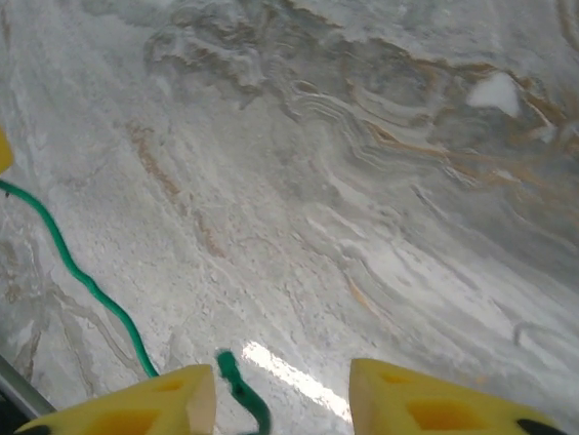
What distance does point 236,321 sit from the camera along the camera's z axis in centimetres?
23.0

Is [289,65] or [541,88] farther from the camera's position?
[289,65]

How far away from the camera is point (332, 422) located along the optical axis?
0.201 metres

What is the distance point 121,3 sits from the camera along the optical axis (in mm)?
294

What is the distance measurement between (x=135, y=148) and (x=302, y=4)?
0.143 meters

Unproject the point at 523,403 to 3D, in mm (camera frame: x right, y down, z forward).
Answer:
(98, 78, 168)

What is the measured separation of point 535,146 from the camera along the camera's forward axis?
175 millimetres

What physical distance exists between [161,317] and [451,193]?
0.187 metres

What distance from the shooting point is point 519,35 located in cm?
18.1

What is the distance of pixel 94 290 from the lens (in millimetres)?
281

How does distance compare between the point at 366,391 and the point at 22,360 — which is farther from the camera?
the point at 22,360

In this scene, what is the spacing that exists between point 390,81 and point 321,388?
160 mm

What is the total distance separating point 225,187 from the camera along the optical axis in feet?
0.789

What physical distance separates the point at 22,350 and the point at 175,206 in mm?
191

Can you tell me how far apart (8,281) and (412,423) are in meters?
0.368

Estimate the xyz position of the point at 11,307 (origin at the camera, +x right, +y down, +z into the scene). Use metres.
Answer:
(-0.231, 0.075, 0.321)

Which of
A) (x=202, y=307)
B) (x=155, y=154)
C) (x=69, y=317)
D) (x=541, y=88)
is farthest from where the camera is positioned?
(x=69, y=317)

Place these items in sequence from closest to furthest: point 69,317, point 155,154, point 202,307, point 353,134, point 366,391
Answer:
point 366,391, point 353,134, point 202,307, point 155,154, point 69,317

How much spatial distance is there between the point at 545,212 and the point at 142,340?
238mm

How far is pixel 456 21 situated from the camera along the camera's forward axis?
0.193 meters

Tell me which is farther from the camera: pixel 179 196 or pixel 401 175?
pixel 179 196

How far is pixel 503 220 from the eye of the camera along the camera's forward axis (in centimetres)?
17.7

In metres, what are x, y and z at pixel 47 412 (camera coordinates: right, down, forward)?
(-0.184, 0.148, 0.292)
